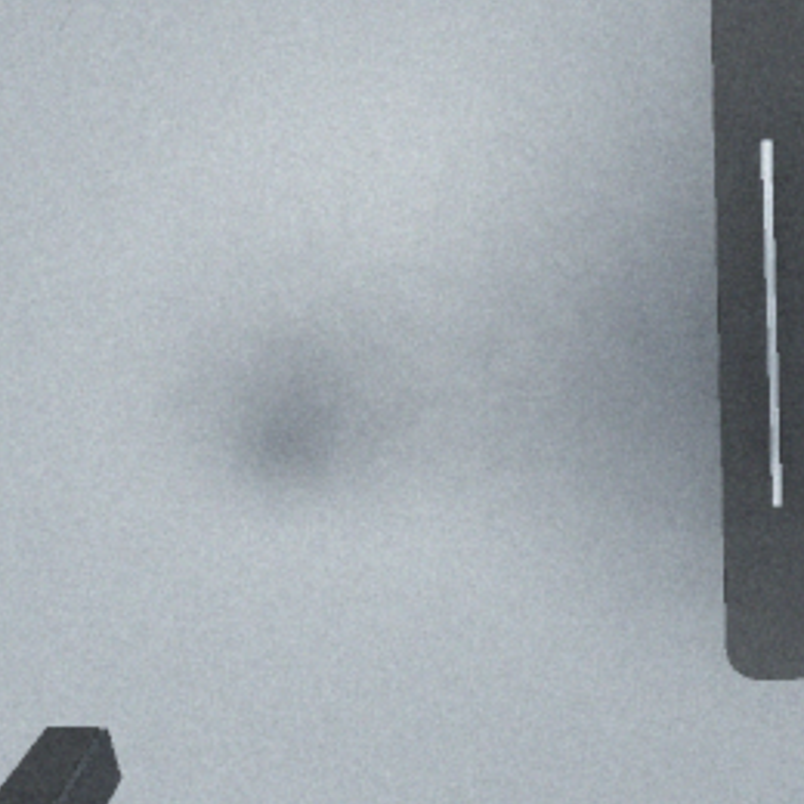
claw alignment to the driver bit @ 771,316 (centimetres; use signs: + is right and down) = (+4.9, -4.6)
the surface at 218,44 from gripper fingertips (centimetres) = 12.4
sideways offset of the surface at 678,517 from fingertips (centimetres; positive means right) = +3.5
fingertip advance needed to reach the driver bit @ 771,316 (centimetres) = 6.1
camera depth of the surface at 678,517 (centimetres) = 19.6
